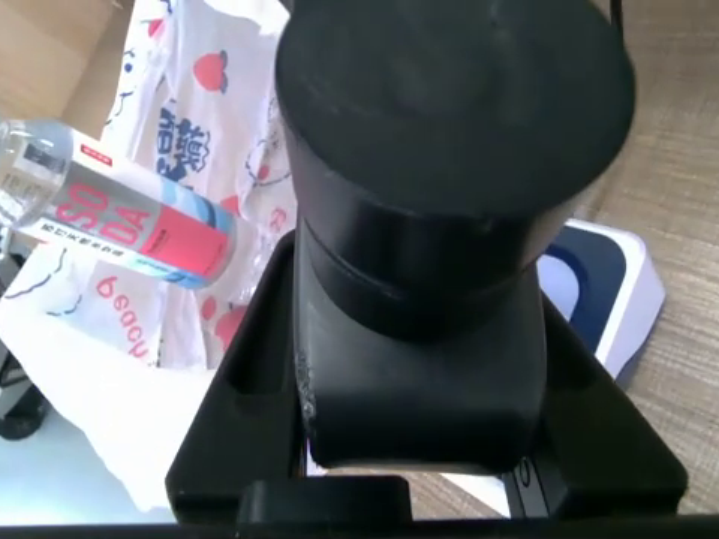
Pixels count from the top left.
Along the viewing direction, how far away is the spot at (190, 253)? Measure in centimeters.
The camera is 27.1 centimeters from the spot at (190, 253).
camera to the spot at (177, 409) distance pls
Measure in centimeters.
25.1 centimeters or so.
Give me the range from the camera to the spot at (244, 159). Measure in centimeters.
Estimated at 35.8 centimeters.
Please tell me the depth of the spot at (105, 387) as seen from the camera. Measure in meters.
Estimated at 0.299 meters.
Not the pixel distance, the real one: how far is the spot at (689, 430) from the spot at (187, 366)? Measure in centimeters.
Approximately 27.9 centimeters.
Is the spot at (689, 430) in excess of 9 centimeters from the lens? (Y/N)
Y
